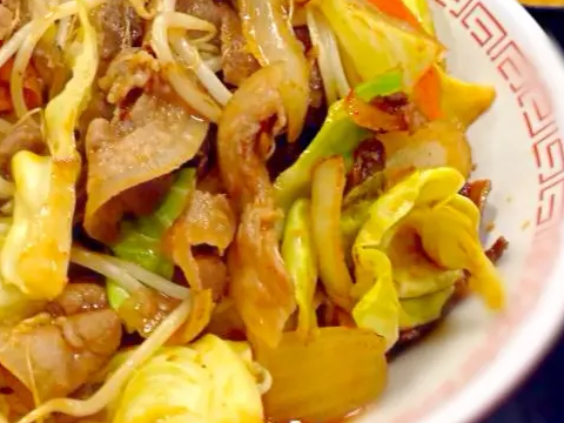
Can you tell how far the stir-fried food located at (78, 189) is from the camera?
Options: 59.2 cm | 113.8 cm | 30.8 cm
30.8 cm
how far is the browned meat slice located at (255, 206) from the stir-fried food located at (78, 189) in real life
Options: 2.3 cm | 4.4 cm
4.4 cm
